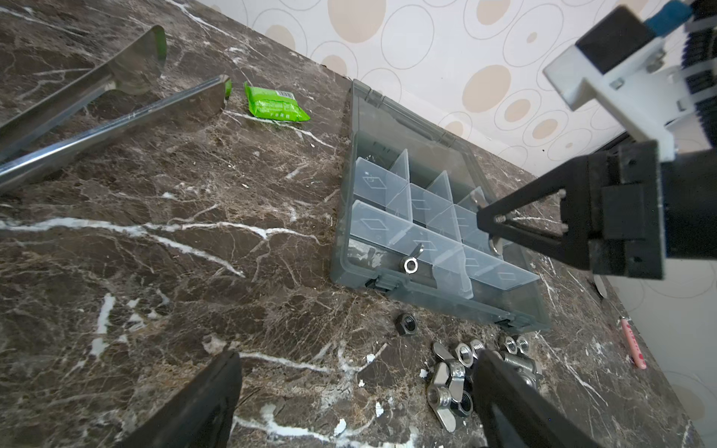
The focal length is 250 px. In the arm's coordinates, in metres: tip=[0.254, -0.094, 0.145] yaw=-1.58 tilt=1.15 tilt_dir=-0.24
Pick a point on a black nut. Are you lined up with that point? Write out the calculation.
Black nut: at (407, 327)
Spot straight below the gripper: (270, 396)
Error right in the image ≈ 0.137 m
Error up in the image ≈ 0.063 m
Image right, in the arm's axes = (cos(yaw), sin(yaw)) = (cos(-1.58), sin(-1.58)) = (-0.009, -1.000)
Image up, in the arm's axes = (-sin(yaw), cos(yaw)) = (1.000, -0.009)
Move = error right × image right + error up × image up = 0.137 × (-0.009, -1.000) + 0.063 × (1.000, -0.009) = (0.062, -0.138) m
New position = tip + move = (0.254, -0.094) + (0.062, -0.138) = (0.316, -0.232) m
Length of the move = √(0.062² + (-0.138)²) = 0.151 m
Lined up (within 0.02 m)? 0.151 ≥ 0.02, so no
